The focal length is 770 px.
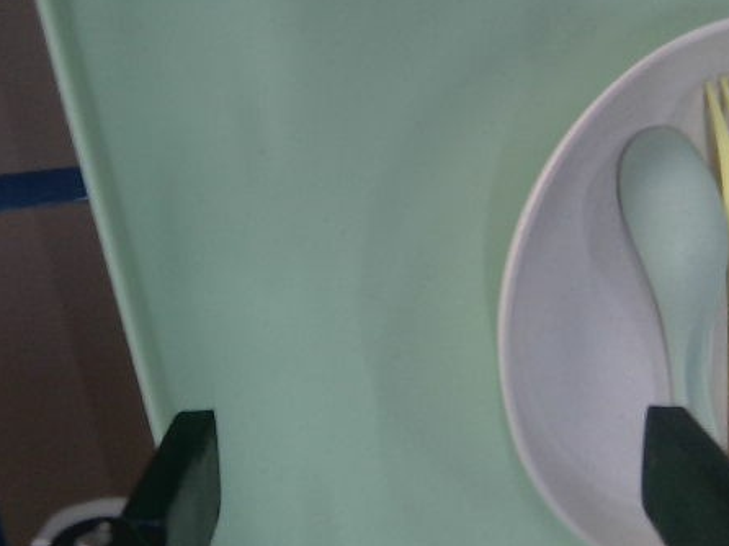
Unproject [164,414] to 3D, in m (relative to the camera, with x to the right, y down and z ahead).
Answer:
(-0.061, 0.043, 0.235)

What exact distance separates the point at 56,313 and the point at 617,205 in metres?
0.181

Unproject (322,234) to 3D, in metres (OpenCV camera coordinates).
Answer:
(-0.013, -0.012, 0.241)

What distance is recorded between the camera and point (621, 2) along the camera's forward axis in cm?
25.2

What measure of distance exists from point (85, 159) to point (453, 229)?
0.115 metres

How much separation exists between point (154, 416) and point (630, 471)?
6.90 inches

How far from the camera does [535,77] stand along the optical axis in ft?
0.814

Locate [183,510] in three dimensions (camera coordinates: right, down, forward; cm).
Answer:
(-2.9, 3.8, 12.5)

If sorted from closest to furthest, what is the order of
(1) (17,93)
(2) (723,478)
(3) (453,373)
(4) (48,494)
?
(2) (723,478)
(1) (17,93)
(4) (48,494)
(3) (453,373)

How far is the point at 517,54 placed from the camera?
9.66 inches

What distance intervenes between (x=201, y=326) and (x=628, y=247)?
0.144 m

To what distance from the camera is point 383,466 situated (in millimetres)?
262

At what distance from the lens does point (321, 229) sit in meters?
0.240

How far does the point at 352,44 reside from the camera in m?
0.231

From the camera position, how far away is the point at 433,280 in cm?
25.3

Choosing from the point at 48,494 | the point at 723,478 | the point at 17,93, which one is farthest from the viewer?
the point at 48,494

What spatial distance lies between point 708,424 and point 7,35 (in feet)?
0.886

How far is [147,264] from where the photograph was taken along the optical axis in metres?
0.229

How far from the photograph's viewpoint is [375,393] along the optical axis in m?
0.255

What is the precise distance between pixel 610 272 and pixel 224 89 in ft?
0.467

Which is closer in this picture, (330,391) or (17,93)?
(17,93)

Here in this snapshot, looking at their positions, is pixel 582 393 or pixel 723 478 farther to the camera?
pixel 582 393

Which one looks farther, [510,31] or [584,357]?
[584,357]
